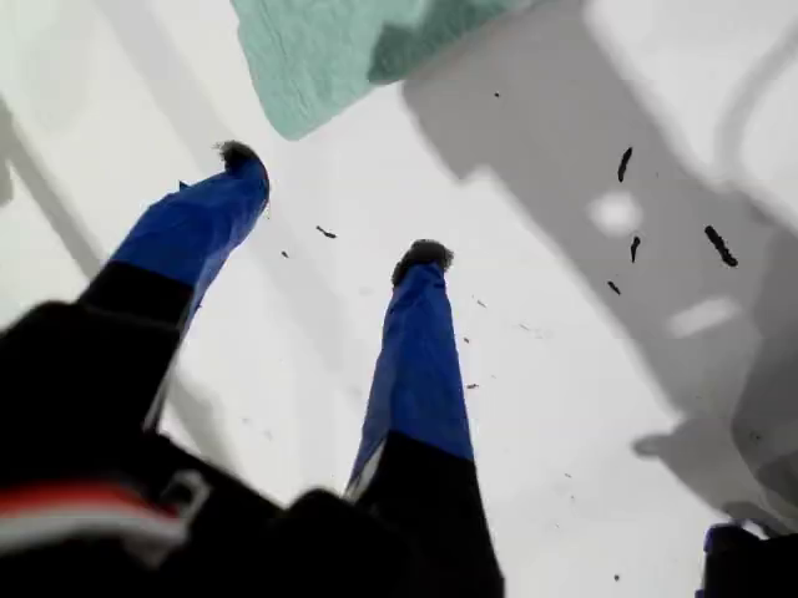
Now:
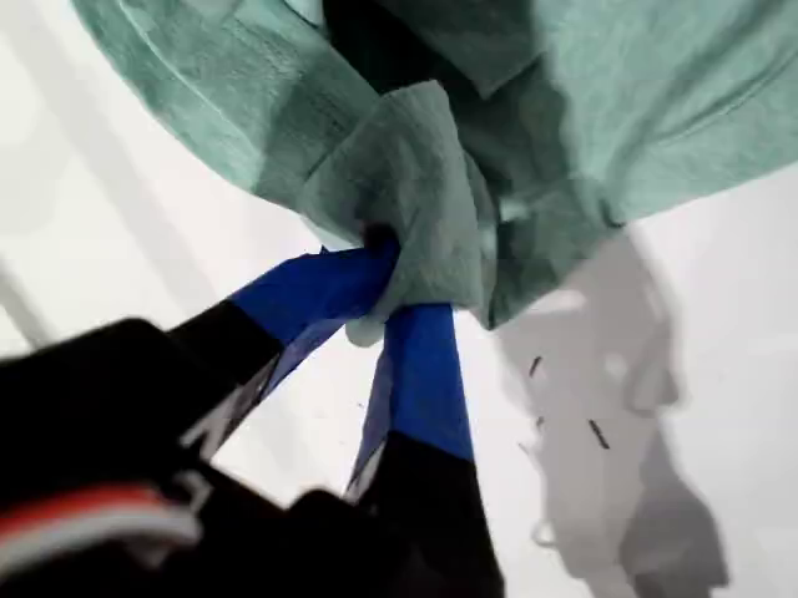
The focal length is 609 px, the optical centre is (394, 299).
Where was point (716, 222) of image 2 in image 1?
out of view
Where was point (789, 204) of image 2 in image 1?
out of view
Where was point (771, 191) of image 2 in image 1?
out of view
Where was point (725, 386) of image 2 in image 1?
out of view
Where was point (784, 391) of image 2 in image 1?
out of view
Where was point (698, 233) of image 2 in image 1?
out of view
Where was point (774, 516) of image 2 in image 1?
out of view
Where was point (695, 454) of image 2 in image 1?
out of view
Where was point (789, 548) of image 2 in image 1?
out of view
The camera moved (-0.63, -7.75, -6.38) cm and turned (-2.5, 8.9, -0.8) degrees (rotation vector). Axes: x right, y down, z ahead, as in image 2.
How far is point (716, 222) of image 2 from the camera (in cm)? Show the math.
Match in image 1: out of view, so can't triangulate
Estimated depth ≈ 17.9 cm
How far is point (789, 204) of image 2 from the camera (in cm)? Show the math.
Match in image 1: out of view, so can't triangulate
Estimated depth ≈ 17.0 cm
